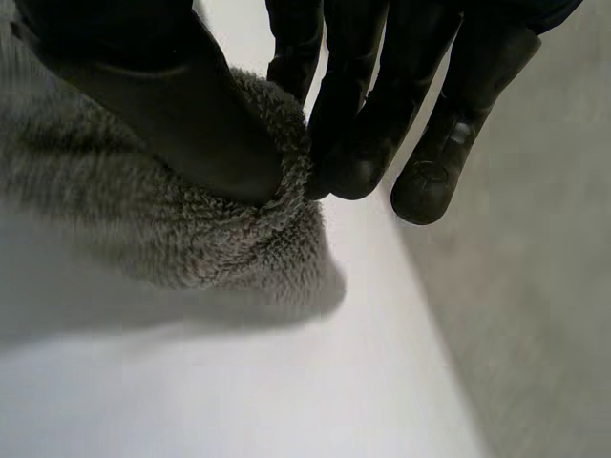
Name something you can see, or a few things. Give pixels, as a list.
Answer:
- towel (143, 218)

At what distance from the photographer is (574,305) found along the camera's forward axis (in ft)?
1.799

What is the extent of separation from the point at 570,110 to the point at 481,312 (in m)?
0.333

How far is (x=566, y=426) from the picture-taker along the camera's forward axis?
1.825ft

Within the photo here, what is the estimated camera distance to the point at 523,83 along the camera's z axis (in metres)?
0.574

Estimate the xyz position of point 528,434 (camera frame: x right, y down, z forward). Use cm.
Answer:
(35.3, 32.6, 58.0)

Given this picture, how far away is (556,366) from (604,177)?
0.286 m

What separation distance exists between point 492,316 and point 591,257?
0.538 feet

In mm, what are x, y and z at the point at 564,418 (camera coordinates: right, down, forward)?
(392, 288, 557)

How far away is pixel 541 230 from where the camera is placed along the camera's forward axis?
1.862 ft

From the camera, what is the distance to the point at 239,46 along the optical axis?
40.1 cm

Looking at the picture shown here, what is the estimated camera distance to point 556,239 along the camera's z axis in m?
0.558

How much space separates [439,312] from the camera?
0.642 metres

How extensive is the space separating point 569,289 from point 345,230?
14.58 inches

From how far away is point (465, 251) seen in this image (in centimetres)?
62.2
